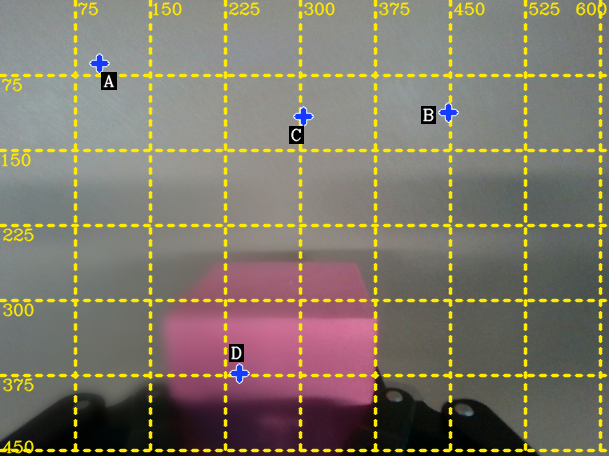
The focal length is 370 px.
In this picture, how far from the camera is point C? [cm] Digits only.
19.2
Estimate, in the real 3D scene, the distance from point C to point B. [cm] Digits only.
7.7
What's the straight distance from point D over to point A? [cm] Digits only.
17.0
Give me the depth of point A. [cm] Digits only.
18.3
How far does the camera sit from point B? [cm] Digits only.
19.5
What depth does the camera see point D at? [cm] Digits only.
10.4
